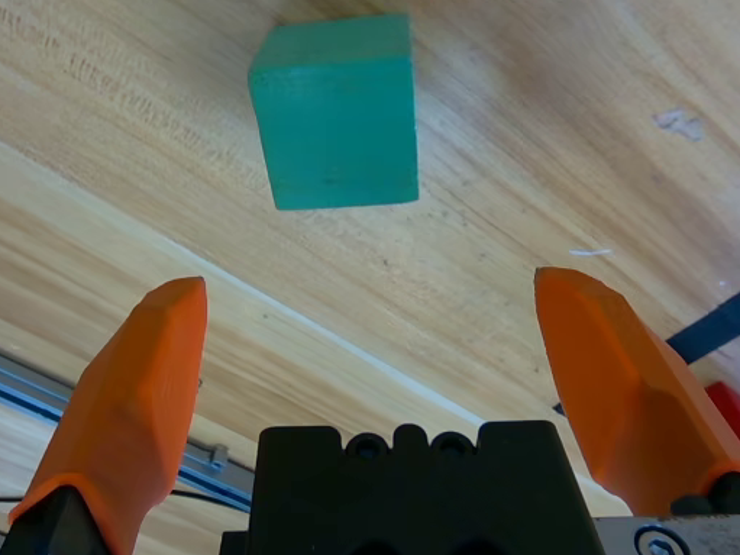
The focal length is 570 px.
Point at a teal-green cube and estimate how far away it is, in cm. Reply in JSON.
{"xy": [332, 83], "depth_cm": 13.7}
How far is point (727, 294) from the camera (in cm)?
21.6
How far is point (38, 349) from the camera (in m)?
0.268
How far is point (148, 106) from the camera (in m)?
0.188
